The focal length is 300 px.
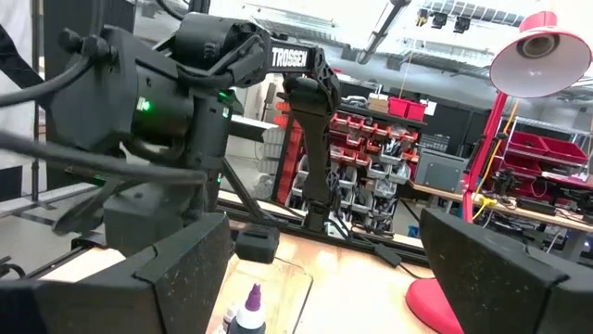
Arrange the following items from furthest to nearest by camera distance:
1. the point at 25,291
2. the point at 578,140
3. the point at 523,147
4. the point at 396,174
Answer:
the point at 578,140
the point at 523,147
the point at 396,174
the point at 25,291

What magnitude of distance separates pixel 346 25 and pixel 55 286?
15.792 feet

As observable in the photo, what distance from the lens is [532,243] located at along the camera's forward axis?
3495mm

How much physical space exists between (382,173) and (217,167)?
196.5cm

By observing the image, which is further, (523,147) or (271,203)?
(523,147)

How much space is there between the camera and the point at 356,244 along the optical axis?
68.6cm

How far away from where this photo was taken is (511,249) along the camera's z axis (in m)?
0.071

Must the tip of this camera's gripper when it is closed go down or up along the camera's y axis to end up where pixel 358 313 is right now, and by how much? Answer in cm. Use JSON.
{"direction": "down", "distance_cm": 20.7}

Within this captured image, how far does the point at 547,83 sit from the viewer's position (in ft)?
1.557

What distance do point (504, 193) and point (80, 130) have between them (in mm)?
2994

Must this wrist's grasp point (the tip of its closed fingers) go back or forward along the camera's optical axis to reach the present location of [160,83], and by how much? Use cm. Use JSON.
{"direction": "forward", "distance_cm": 8.6}

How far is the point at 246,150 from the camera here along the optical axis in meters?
4.344

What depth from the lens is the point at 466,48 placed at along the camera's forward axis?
13.661 ft

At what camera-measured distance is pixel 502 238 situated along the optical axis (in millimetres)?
77

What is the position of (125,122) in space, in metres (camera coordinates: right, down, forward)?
(-0.103, -0.028, 0.175)

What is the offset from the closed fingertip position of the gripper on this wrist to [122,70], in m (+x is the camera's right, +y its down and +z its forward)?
(-0.113, -0.076, 0.063)

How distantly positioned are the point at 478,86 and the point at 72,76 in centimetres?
524.4

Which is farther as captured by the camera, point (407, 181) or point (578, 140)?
point (578, 140)

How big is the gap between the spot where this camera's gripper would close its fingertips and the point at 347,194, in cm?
217.1

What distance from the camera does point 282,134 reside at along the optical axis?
9.029 feet

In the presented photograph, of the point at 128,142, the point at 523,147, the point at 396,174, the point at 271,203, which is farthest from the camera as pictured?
the point at 523,147

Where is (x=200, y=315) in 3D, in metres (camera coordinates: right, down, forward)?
(-0.026, 0.039, 0.079)

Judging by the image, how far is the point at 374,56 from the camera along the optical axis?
4.691 meters

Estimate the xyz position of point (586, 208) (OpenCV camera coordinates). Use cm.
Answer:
(269.3, 36.5, 275.2)

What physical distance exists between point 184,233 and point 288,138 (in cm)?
255.0

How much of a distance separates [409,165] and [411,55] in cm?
298.6
